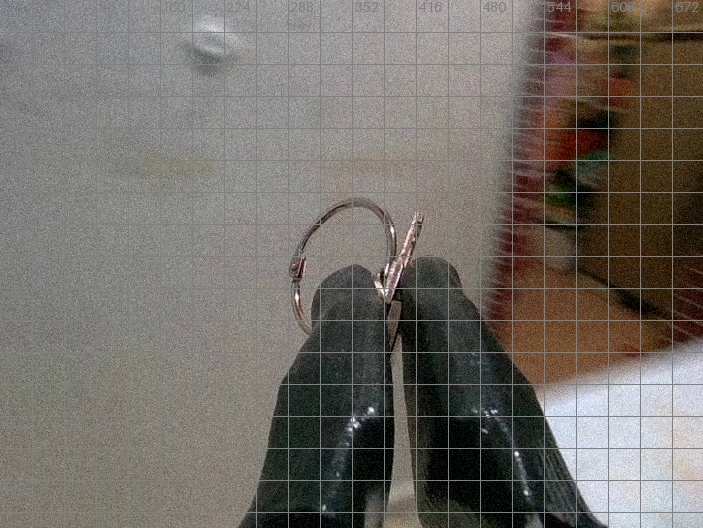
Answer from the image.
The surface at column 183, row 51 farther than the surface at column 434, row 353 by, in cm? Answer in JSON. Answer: {"value_cm": 45.0}
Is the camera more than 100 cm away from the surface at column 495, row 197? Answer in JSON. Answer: {"value": false}
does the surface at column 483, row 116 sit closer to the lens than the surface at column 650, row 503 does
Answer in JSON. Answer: {"value": false}
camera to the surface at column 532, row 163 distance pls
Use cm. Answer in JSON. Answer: {"value_cm": 81.3}
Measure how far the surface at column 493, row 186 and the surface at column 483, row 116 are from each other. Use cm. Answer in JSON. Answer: {"value_cm": 12.6}
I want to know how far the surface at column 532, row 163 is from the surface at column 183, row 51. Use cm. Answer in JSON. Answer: {"value_cm": 60.4}
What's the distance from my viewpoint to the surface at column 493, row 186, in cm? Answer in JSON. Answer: {"value_cm": 81.9}
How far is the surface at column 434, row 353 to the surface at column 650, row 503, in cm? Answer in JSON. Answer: {"value_cm": 29.0}
